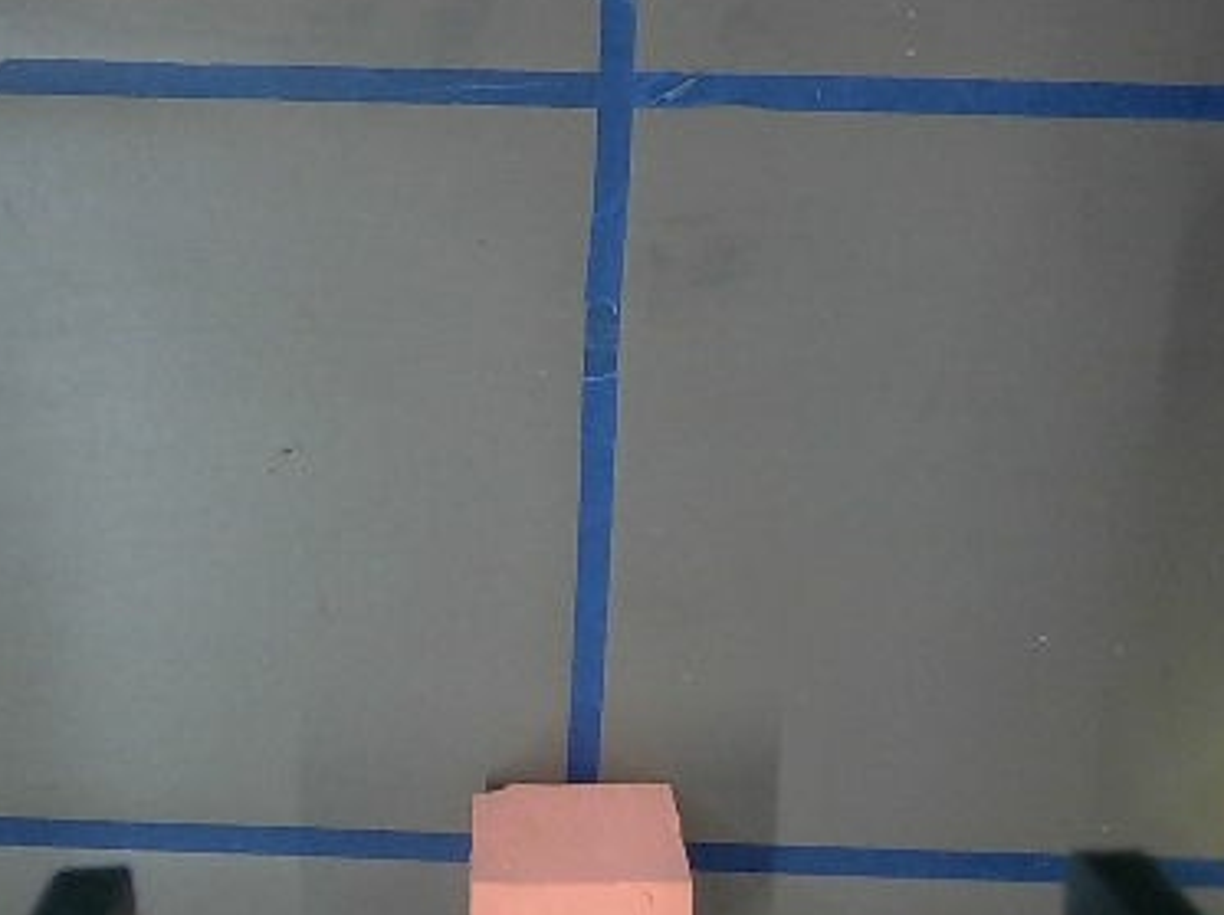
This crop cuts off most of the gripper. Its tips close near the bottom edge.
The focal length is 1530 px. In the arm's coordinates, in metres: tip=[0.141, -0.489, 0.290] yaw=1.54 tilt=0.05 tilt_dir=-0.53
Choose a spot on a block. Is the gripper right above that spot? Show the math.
Block: pixel (579, 867)
Where the gripper would land: (550, 403)
Offset right in the image: about 0.006 m
Offset up in the image: about -0.122 m
Image right, in the arm's axes = (cos(yaw), sin(yaw)) = (cos(1.54), sin(1.54)) = (0.031, 1.000)
Image up, in the arm's axes = (-sin(yaw), cos(yaw)) = (-1.000, 0.031)
Move = offset right * image right + offset up * image up = 0.006 * (0.031, 1.000) + (-0.122) * (-1.000, 0.031) = (0.122, 0.002) m
Goal = tip + move = (0.141, -0.489) + (0.122, 0.002) = (0.263, -0.487) m
Distance to move = sqrt(0.122^2 + 0.002^2) = 0.122 m
Lined up (within 0.02 m)? 0.122 >= 0.02, so no
